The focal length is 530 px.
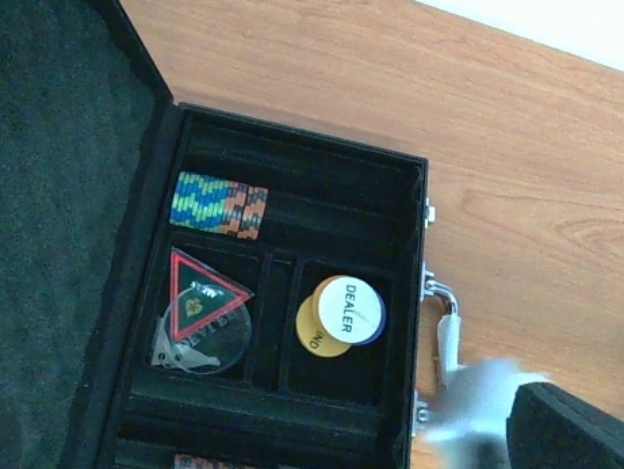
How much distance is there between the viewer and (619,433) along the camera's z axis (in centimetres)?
7.5

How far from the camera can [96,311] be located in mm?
325

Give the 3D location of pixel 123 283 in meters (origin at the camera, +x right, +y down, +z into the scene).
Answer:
(-0.122, 0.032, 0.335)

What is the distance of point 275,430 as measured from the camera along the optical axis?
36.6 cm

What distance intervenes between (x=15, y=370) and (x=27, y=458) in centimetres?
5.1

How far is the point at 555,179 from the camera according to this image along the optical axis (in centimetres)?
50.0

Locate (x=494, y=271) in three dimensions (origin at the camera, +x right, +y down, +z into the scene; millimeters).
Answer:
(151, 31, 455)

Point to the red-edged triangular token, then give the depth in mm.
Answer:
(201, 298), 372 mm

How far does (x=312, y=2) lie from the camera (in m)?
0.495

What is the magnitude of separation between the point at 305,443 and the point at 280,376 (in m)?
0.050

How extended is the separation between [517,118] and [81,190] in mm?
397

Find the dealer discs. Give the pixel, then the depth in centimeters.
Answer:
(339,312), 38.4 centimeters

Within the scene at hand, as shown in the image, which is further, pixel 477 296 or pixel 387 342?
pixel 477 296

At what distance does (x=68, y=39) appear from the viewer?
280 mm

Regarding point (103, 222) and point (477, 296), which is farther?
point (477, 296)

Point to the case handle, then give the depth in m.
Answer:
(447, 332), 0.413 m

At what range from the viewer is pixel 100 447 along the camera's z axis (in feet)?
1.008

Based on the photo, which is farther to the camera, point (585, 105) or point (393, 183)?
point (585, 105)

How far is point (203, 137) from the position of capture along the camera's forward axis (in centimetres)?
40.5

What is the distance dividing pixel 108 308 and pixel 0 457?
0.842 feet
